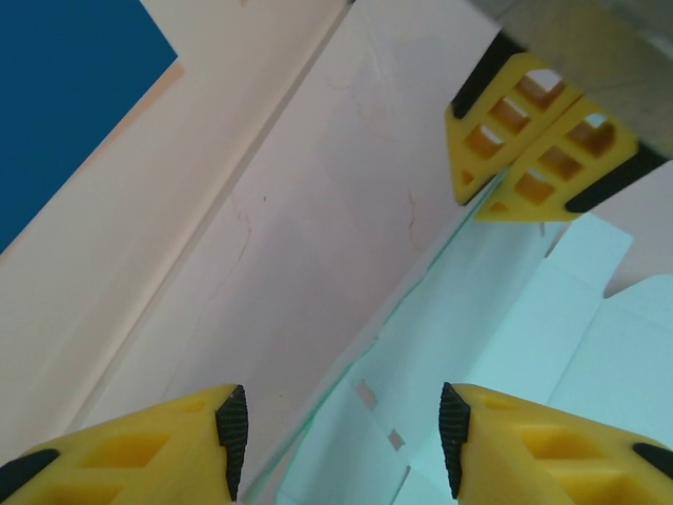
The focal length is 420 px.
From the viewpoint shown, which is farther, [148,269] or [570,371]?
[148,269]

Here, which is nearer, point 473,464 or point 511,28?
point 473,464

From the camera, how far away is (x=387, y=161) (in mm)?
417

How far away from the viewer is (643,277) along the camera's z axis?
0.865ft

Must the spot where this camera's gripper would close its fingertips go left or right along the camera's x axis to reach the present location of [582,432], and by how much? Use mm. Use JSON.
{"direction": "right", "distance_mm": 39}

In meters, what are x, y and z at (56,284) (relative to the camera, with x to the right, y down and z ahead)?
(-0.250, 0.029, 0.364)

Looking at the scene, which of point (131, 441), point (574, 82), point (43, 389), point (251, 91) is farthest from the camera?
point (251, 91)

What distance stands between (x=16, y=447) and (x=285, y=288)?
26.5 cm

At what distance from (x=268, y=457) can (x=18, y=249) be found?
0.867 ft

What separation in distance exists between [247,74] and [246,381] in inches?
15.57

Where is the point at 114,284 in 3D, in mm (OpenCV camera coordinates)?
(-223, 33, 410)

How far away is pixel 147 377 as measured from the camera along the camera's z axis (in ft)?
1.20

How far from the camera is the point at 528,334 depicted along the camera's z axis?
264mm

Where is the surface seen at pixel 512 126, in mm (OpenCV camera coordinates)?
(53, -38, 124)

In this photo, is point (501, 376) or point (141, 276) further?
point (141, 276)

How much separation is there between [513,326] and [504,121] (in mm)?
181

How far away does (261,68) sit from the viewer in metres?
0.55

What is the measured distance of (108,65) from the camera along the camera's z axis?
15.16 inches

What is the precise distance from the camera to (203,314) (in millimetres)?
386

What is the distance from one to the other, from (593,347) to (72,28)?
47.3 cm

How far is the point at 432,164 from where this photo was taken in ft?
1.28

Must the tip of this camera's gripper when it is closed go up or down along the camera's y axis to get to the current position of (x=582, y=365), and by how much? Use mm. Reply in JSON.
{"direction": "down", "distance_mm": 34}

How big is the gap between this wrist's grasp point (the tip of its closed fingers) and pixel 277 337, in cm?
25.5

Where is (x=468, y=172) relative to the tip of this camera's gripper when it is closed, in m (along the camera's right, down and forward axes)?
(0.044, -0.062, 0.048)

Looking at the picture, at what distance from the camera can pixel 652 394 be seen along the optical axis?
0.23 m

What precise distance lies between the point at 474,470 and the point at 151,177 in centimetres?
43.9

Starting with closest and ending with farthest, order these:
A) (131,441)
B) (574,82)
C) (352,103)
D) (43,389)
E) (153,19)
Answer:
(131,441) < (574,82) < (43,389) < (153,19) < (352,103)
